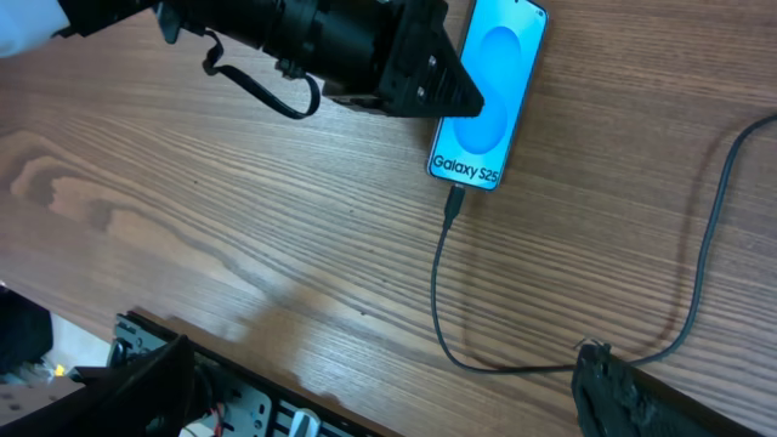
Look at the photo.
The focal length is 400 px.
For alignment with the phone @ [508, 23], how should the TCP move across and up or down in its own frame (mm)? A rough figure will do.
right: 93 mm, then up: 82 mm
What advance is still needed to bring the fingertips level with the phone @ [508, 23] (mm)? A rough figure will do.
263 mm
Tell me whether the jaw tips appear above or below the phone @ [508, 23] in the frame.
below
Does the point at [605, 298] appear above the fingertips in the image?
yes
